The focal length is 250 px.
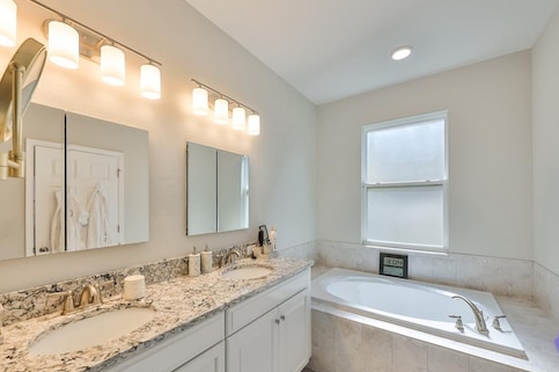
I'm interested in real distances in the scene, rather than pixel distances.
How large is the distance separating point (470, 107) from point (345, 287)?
82.9 inches

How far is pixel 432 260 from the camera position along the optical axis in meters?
2.57

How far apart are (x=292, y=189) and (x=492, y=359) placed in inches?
74.6

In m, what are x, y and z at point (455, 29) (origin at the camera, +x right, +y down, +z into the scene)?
(1.29, -1.15, 1.95)

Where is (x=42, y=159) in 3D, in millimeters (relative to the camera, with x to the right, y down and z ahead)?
(-983, -109, 985)

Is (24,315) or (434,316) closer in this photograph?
(24,315)

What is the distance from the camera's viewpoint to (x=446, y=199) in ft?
8.46

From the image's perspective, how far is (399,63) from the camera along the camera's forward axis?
236 cm

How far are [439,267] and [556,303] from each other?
795 millimetres

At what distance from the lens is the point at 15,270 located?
36.0 inches

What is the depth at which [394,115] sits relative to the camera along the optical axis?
2816 mm

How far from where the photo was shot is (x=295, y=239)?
9.07 feet

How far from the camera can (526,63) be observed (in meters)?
2.27

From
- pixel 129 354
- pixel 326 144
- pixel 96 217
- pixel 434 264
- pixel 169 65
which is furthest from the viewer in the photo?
pixel 326 144

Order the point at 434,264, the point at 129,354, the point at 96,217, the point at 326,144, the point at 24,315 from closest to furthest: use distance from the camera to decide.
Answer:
the point at 129,354 < the point at 24,315 < the point at 96,217 < the point at 434,264 < the point at 326,144

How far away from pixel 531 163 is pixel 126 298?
10.2ft

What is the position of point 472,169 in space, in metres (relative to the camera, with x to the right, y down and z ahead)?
(1.80, -0.15, 2.47)

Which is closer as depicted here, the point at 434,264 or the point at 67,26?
the point at 67,26

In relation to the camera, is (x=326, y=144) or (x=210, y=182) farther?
(x=326, y=144)

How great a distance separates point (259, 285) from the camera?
1357mm

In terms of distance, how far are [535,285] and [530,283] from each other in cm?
5

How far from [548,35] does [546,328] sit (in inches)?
80.6

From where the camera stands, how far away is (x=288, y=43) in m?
2.05
